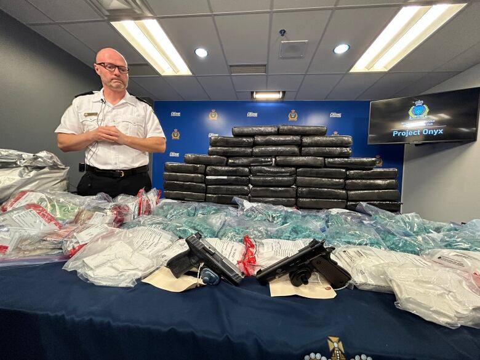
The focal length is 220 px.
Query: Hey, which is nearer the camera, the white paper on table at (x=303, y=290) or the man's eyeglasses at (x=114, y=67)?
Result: The white paper on table is in front.
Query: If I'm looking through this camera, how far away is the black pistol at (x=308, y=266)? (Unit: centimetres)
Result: Around 51.8 centimetres.
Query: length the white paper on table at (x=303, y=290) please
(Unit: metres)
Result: Roughly 0.144 metres.
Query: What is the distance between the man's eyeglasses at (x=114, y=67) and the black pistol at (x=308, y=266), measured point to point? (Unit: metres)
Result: roughly 1.109 metres
